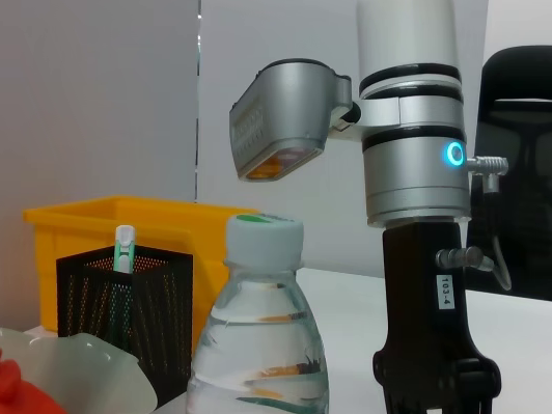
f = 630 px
[INFO] depth to the black office chair (inches): 85.6
[INFO] bottle pixel: (x=260, y=375)
